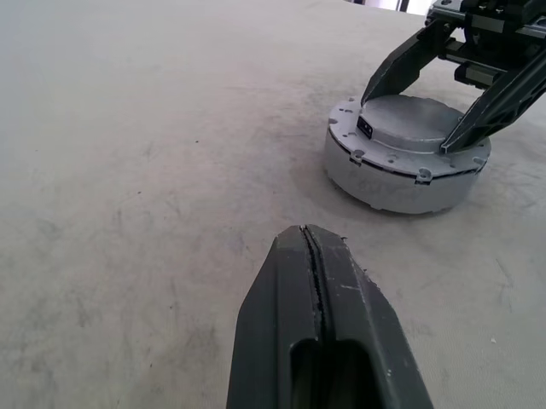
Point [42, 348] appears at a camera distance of 13.0 centimeters.
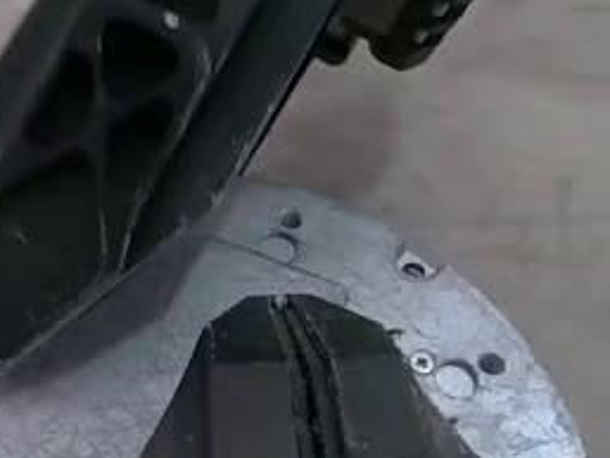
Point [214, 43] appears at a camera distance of 9.0 centimeters.
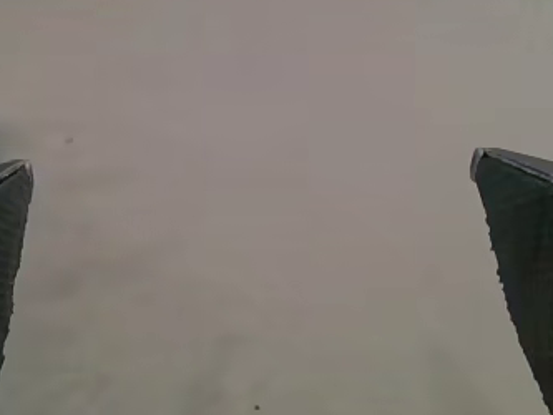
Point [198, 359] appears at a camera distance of 24.4 centimeters.
